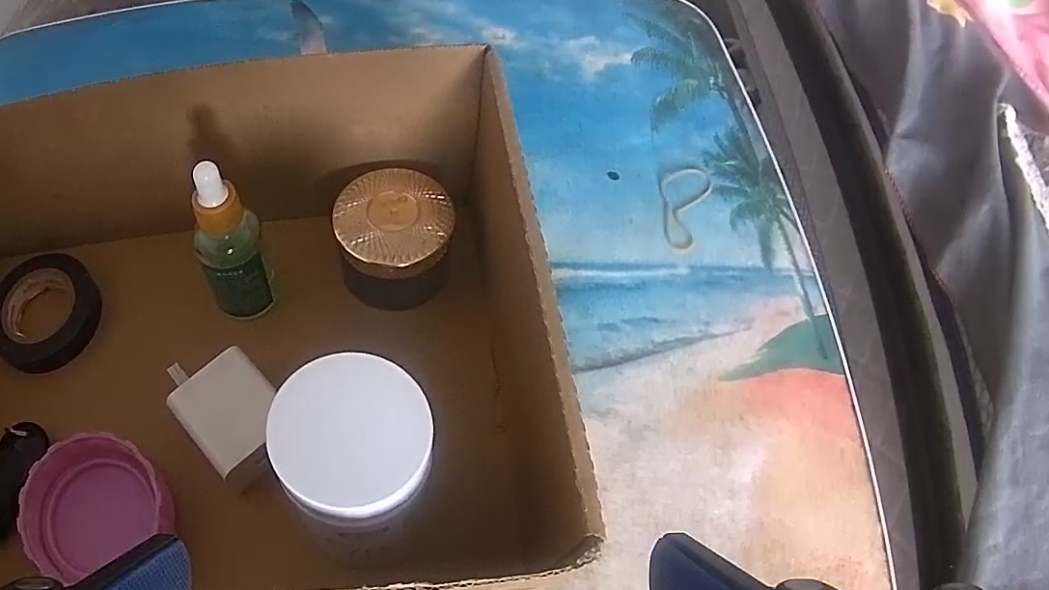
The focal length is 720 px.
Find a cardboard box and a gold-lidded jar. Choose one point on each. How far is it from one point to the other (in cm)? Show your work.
Cardboard box: pixel (87, 174), depth ≈ 31.5 cm
Gold-lidded jar: pixel (392, 217), depth ≈ 31.9 cm
Offset across the image ≈ 15.2 cm
Depth offset = 31.9 - 31.5 = 0.4 cm
Straight-line distance = sqrt(offset across the image^2 + depth offset^2) = sqrt(15.2^2 + 0.4^2) = 15.2 cm
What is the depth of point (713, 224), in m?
0.378
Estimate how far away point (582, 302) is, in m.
0.354
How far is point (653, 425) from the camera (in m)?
0.327
